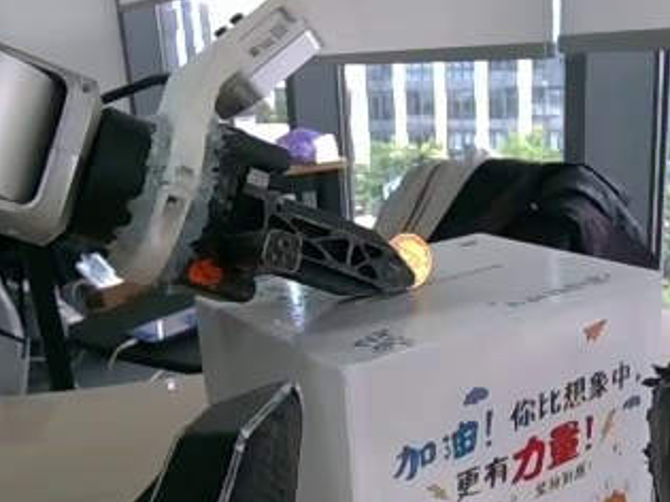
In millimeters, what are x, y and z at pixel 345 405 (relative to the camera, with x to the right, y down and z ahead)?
(3, 50, 273)

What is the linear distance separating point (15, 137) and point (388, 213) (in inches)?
33.76

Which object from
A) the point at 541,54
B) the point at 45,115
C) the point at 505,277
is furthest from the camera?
the point at 541,54

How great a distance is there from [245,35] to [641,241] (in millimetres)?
834

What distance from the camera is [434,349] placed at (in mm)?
286

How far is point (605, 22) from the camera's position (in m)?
0.983

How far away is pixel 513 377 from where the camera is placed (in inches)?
12.17

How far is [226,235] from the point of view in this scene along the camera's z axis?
0.999ft

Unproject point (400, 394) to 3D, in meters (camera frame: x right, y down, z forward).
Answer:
(0.021, 0.048, 0.282)

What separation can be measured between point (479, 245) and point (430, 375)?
138mm

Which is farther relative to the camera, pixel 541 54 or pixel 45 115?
pixel 541 54

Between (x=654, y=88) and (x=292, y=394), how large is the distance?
1.090m

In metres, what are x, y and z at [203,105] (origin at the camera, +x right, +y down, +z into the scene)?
(-0.045, -0.049, 0.292)

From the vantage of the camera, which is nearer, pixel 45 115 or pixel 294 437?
pixel 294 437

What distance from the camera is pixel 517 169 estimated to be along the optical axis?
39.59 inches

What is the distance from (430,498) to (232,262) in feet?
0.365

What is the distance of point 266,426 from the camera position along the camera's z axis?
0.085 metres

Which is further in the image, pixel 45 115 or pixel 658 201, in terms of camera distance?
pixel 658 201

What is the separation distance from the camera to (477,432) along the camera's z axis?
30.4cm

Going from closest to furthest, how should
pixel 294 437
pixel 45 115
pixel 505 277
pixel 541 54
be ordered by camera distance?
pixel 294 437, pixel 45 115, pixel 505 277, pixel 541 54

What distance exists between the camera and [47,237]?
29.0 cm

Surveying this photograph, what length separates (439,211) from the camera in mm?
1037

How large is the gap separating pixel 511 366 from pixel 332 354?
0.070 m
